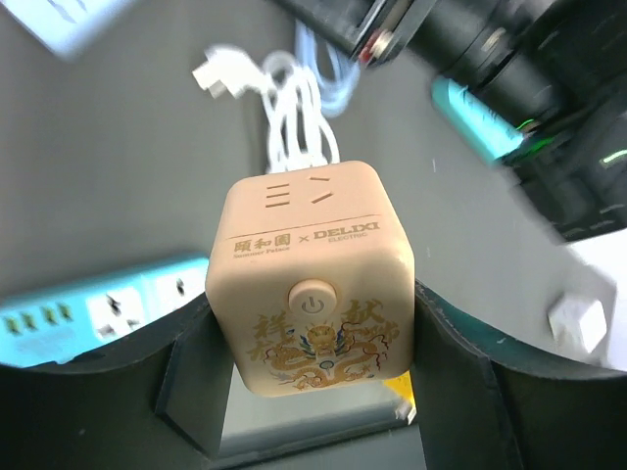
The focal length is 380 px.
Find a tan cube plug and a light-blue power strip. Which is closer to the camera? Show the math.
Tan cube plug: at (310, 276), depth ≈ 9.8 cm
Light-blue power strip: at (57, 323), depth ≈ 27.1 cm
Depths: 9.8 < 27.1
Closer to the camera: tan cube plug
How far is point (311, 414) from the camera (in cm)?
42.6
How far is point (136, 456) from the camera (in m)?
0.07
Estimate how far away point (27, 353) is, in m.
0.27
